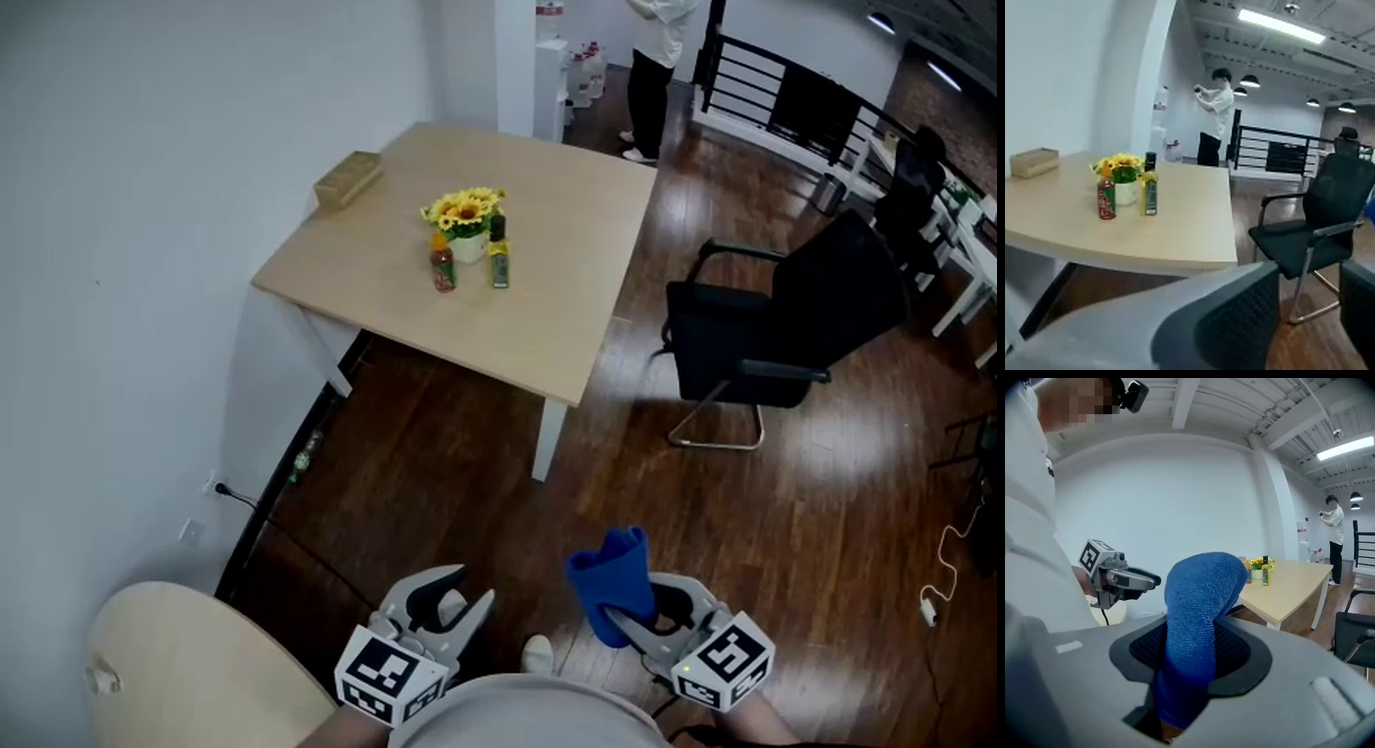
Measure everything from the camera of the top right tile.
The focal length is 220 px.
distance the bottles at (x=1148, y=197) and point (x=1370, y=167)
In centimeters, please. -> 109.1 centimeters
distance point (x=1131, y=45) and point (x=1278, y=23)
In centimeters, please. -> 175.2 centimeters
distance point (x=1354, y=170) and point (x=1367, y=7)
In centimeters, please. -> 197.3 centimeters
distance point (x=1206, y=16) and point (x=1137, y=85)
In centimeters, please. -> 292.6 centimeters
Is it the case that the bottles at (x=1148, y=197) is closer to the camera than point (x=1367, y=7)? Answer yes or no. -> yes
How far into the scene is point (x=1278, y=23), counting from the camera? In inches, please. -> 81.3 inches
